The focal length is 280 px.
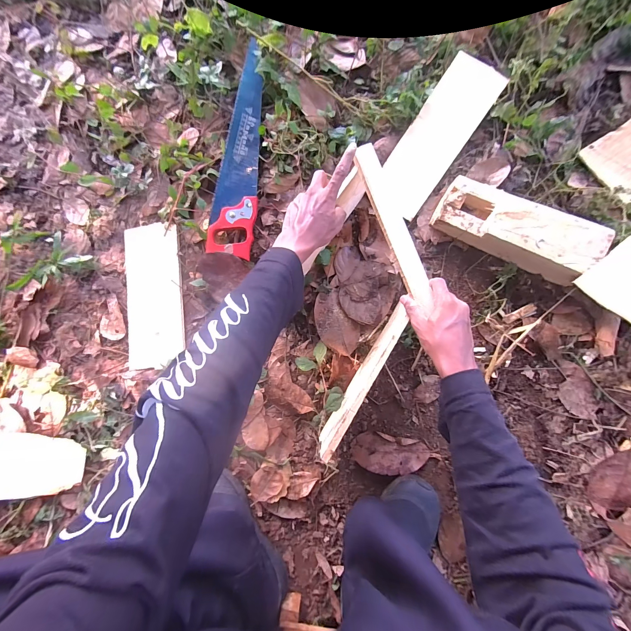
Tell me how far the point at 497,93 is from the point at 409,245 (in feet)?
1.251

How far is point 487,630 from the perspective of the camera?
6.64 inches

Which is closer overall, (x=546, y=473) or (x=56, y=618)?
(x=56, y=618)

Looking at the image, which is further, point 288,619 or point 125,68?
point 125,68

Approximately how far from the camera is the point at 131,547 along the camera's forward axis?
16.9 centimetres

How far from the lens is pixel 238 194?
581mm

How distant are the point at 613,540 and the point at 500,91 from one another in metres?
0.810

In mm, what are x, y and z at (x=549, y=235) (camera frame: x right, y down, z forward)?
(384, -131, 461)

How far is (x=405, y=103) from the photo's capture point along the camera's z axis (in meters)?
0.533

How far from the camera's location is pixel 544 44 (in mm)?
501

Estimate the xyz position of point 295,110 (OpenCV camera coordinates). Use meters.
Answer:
(-0.041, -0.424, 0.583)

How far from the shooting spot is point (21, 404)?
0.602 m

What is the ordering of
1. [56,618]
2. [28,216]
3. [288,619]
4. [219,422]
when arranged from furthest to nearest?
[28,216] → [288,619] → [219,422] → [56,618]

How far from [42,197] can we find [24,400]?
476mm

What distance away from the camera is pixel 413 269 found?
1.416ft

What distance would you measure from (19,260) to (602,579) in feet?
4.291

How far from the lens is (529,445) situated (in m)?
0.510

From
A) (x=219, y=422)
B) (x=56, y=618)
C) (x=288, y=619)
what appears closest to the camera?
(x=56, y=618)

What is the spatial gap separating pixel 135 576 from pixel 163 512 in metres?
0.031

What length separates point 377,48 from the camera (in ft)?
1.901

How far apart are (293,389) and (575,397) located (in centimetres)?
50.9

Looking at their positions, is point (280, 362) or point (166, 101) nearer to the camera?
point (280, 362)

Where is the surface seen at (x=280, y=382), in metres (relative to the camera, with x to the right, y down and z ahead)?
(-0.069, 0.134, 0.563)
